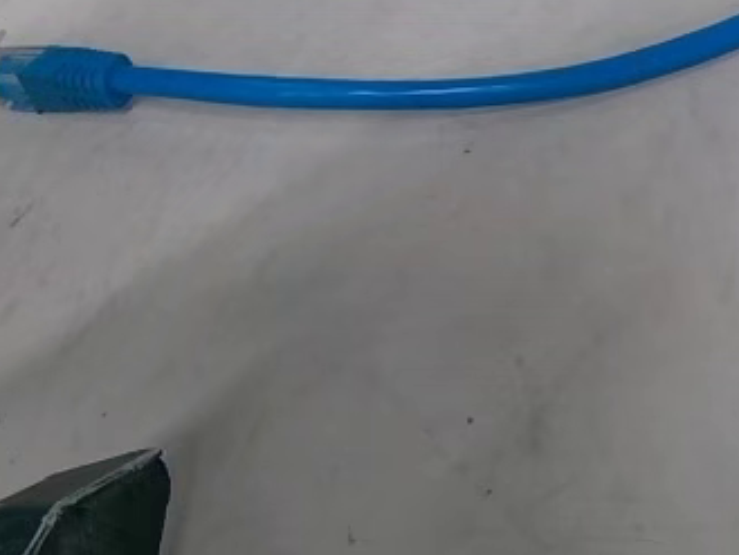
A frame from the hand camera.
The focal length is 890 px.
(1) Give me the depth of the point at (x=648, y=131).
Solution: 5.4in
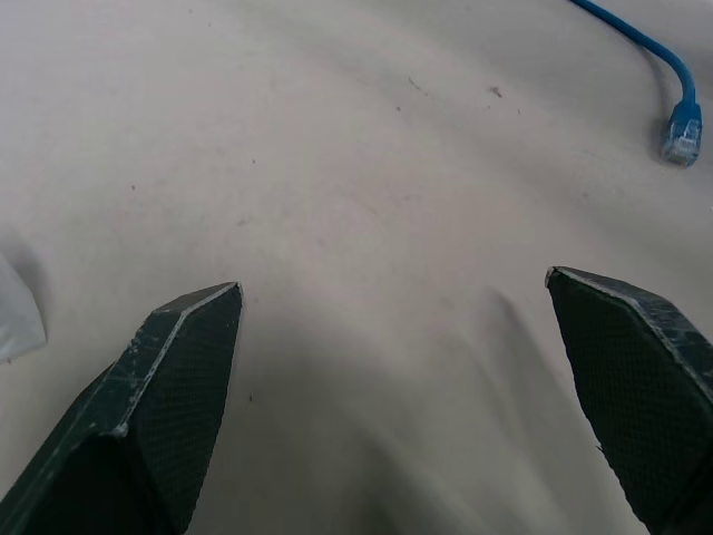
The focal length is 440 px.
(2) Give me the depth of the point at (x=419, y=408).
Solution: 4.0in
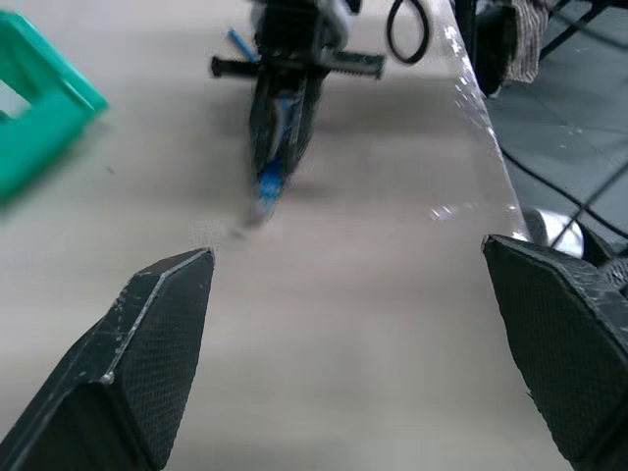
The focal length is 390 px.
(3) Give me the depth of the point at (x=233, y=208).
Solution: 9.2in
